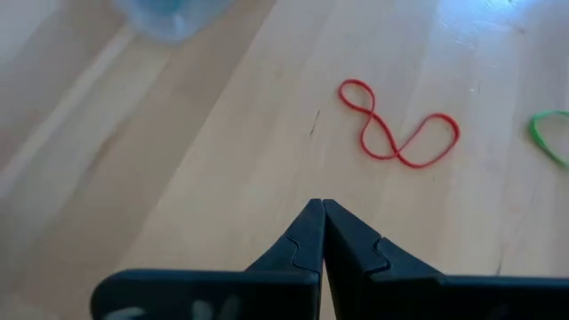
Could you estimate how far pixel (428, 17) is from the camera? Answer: 27.4 cm.
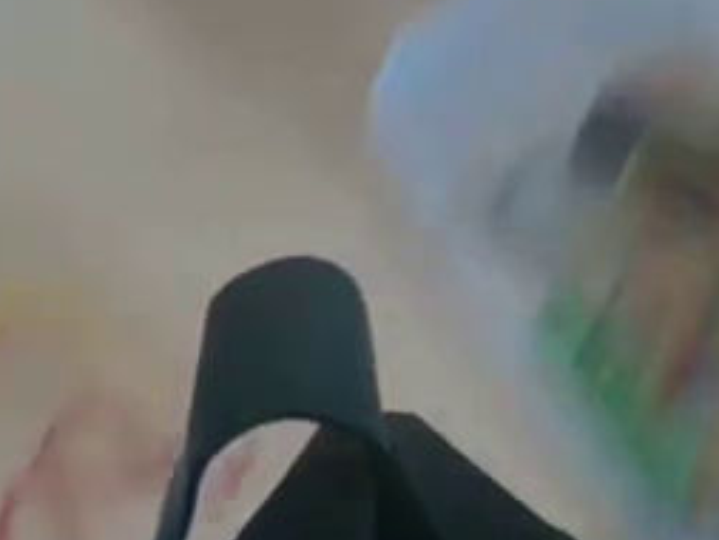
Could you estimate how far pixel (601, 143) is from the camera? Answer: 33.0 cm.
